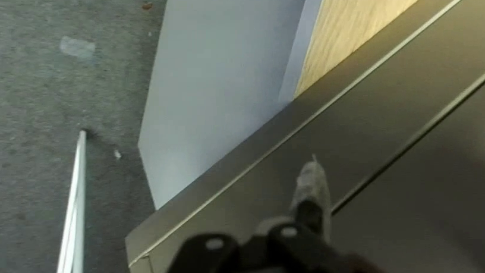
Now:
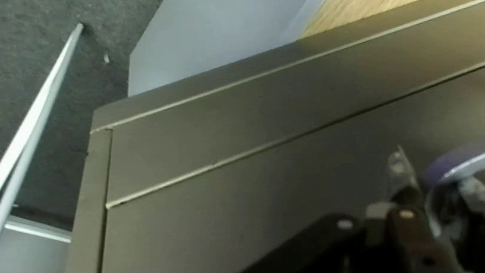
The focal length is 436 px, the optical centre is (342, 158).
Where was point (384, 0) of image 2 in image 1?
[368, 26]
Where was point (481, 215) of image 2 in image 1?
on the gripper
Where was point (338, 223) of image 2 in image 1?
on the gripper
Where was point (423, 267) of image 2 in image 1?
on the gripper
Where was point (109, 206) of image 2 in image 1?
out of view
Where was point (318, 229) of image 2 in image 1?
on the gripper
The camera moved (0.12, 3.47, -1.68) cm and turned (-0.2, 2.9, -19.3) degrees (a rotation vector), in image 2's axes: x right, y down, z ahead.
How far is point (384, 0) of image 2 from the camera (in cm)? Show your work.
Same point in image 1: (368, 26)
Lens distortion: small
Corrected for the turn = (368, 26) rotated by (0.2, -2.9, 19.3) degrees = (389, 37)
Parallax in y = 37 - 0 = 37 px
Pixels from centre = 37 - 158 = -121 px
Depth = (focal length · move down - pixels from centre · move ahead) / parallax = (436 · 3.47 - (-121) · (-1.68)) / 37 = (1512.92 - 203.28) / 37 = 1309.64 / 37 = 35.4 cm
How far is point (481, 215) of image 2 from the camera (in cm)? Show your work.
Same point in image 1: it moves with the camera, so can't triangulate
Estimated depth ≈ 12.9 cm
